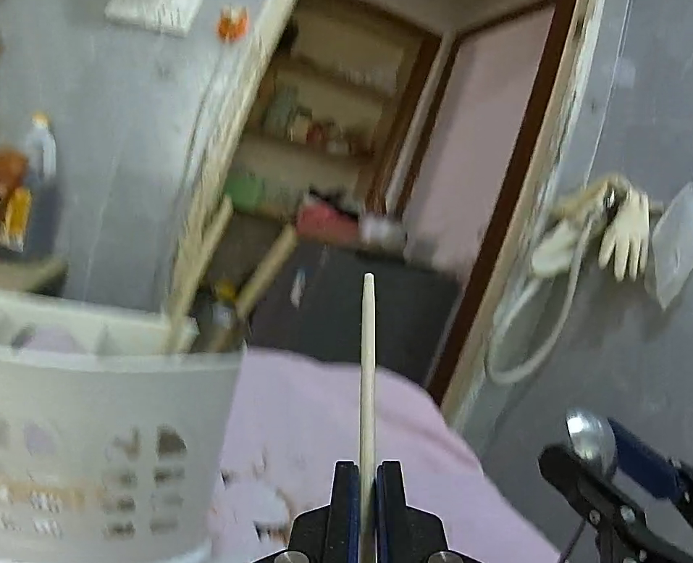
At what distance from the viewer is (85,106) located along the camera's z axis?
0.67m

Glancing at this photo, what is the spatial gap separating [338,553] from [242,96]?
2.705 feet

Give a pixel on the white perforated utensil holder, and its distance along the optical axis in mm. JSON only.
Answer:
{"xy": [48, 445], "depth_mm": 129}

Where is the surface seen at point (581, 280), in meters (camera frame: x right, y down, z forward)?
(0.557, -0.020, 0.956)

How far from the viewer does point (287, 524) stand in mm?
260

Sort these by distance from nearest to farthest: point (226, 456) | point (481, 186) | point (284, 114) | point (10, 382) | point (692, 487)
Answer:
1. point (10, 382)
2. point (692, 487)
3. point (226, 456)
4. point (481, 186)
5. point (284, 114)

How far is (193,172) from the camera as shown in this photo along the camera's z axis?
76.8cm

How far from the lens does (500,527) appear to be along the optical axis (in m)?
0.31

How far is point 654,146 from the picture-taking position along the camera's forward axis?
0.83 meters

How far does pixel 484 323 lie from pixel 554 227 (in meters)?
0.30

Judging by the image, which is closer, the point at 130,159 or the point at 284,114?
the point at 130,159

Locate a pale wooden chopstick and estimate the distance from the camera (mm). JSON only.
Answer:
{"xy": [367, 380], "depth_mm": 139}

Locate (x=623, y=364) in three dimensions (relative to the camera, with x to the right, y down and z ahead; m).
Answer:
(0.573, 0.150, 0.780)

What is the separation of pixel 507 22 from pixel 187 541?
2.04m

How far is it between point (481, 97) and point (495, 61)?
0.18 m

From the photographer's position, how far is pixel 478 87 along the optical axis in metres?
1.71

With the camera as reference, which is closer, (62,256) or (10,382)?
(10,382)

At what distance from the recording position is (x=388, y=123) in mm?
2176

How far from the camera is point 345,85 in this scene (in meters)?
2.11
